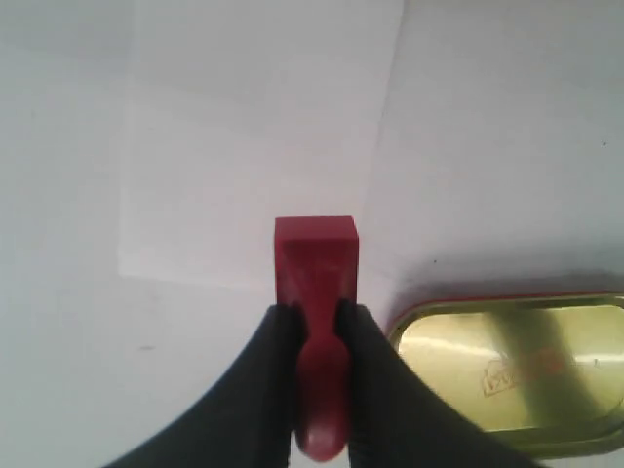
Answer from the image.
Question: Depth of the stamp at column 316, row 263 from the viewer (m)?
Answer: About 0.117 m.

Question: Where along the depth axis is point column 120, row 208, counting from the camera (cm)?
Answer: About 21.7 cm.

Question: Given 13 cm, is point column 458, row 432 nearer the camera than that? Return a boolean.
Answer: True

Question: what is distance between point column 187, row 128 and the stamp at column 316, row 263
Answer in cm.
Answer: About 11.7 cm.

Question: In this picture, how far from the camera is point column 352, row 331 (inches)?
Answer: About 3.9 in.

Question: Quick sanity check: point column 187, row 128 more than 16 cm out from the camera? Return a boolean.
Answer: True

